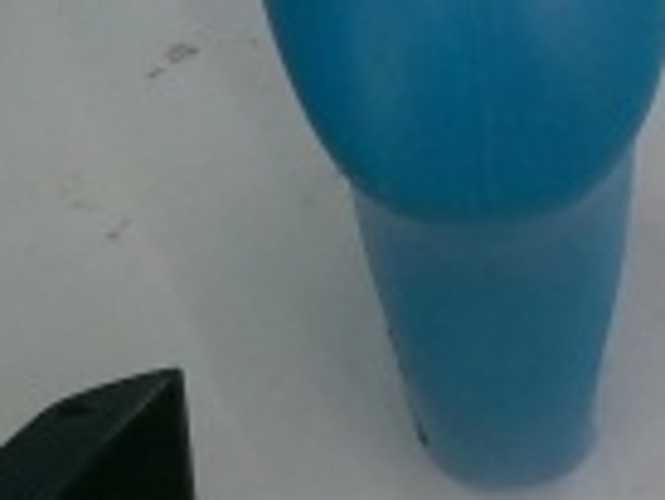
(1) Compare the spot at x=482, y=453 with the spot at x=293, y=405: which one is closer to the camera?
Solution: spot at x=482, y=453
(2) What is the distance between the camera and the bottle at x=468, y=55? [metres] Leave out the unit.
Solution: 0.119
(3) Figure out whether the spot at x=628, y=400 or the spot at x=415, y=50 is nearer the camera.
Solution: spot at x=415, y=50
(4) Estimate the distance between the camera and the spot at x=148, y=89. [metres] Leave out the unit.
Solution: 0.322
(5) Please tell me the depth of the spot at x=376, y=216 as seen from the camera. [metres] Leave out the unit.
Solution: 0.142
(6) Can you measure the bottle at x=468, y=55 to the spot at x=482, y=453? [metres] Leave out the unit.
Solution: 0.122
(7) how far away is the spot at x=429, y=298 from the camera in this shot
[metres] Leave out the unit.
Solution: 0.159
